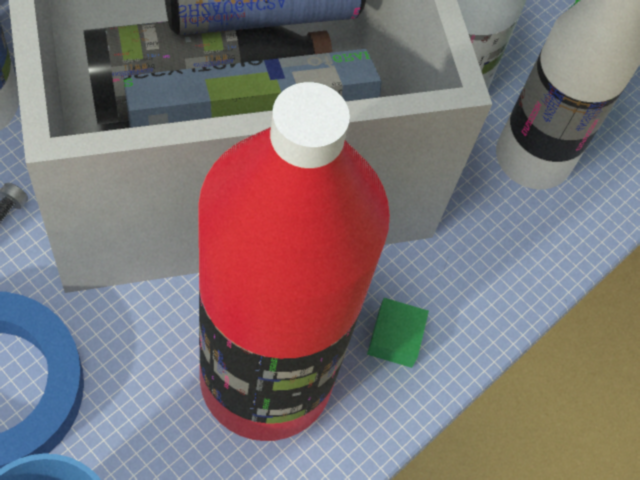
[INFO] Euclidean distance the spot at (x=614, y=312) to the block seen at (x=398, y=332): 104.4 cm
[INFO] the block seen at (x=398, y=332) camera distance: 67.4 cm
[INFO] lens-to-bottle seen at (x=285, y=265) distance: 43.6 cm
[INFO] the spot at (x=614, y=312) depth estimate: 162.8 cm
[INFO] closer: the spot at (x=513, y=137) or the spot at (x=518, y=417): the spot at (x=513, y=137)
[INFO] camera-to-spot at (x=187, y=457) distance: 64.3 cm
